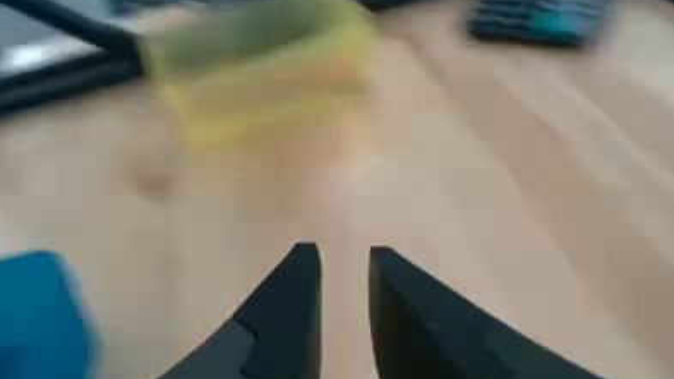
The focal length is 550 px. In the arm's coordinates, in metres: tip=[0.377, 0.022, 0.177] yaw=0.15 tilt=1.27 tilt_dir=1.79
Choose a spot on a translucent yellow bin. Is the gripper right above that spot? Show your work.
Translucent yellow bin: pixel (264, 60)
Spot straight below the gripper: below the image
Error right in the image ≈ -0.069 m
Error up in the image ≈ 0.349 m
Image right, in the arm's axes = (cos(yaw), sin(yaw)) = (cos(0.15), sin(0.15)) = (0.989, 0.149)
Image up, in the arm's axes = (-sin(yaw), cos(yaw)) = (-0.149, 0.989)
Move = error right × image right + error up × image up = -0.069 × (0.989, 0.149) + 0.349 × (-0.149, 0.989) = (-0.120, 0.335) m
New position = tip + move = (0.377, 0.022) + (-0.120, 0.335) = (0.257, 0.357) m
Distance to move = √((-0.120)² + 0.335²) = 0.356 m
Lined up (within 0.02 m)? 0.356 ≥ 0.02, so no
